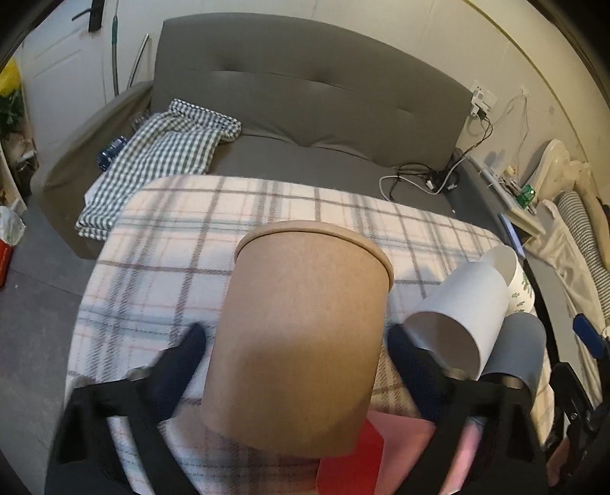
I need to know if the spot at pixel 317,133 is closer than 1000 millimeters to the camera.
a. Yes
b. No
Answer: a
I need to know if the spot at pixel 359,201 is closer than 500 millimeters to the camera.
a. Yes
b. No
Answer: a
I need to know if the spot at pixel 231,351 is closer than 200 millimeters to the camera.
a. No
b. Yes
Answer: b
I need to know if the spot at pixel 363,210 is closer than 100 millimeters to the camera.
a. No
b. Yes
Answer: a
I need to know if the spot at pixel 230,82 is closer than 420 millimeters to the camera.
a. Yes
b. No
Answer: b
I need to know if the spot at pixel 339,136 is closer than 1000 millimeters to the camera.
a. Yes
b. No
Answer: a
